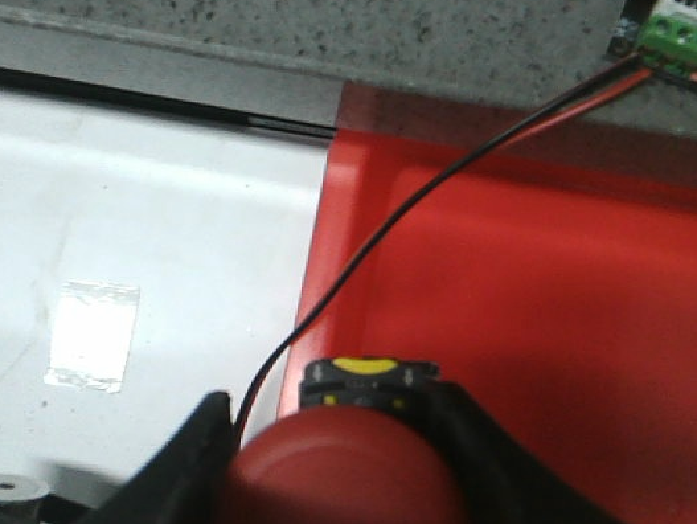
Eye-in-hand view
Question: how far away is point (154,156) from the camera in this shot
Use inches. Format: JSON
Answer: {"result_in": 10.3}

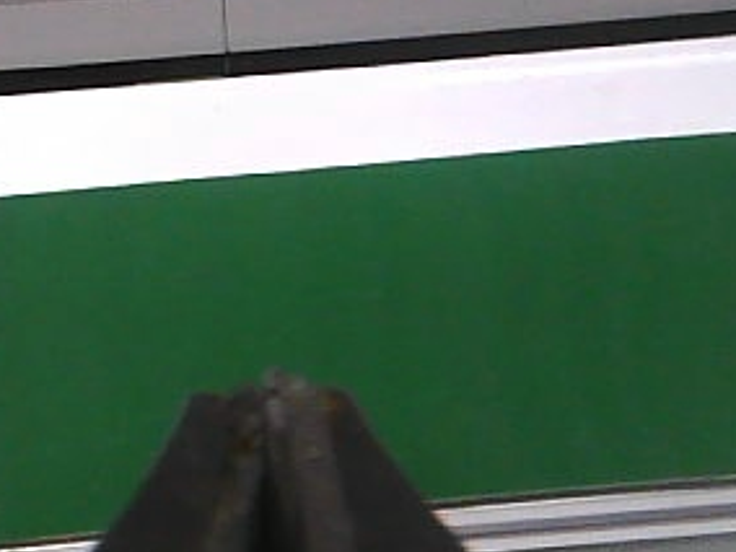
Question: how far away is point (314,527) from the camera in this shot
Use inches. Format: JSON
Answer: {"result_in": 3.6}

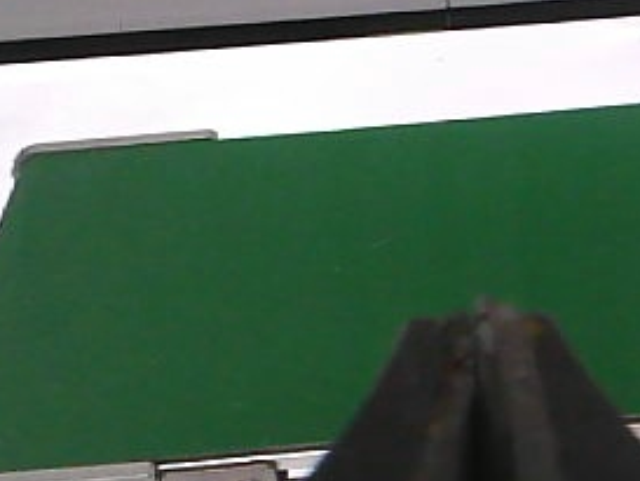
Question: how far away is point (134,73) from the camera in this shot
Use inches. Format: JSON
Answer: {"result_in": 24.5}

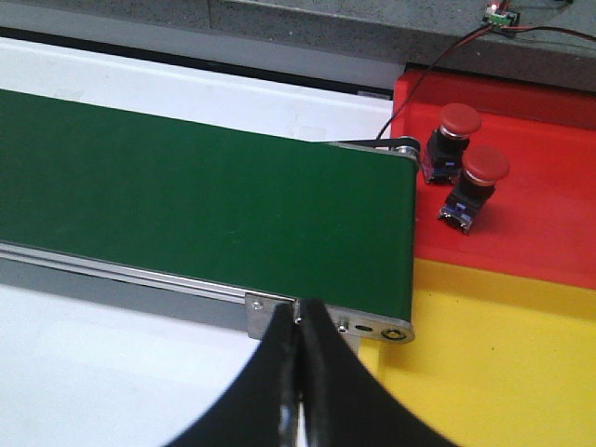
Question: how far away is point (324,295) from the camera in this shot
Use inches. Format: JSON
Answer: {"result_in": 12.0}

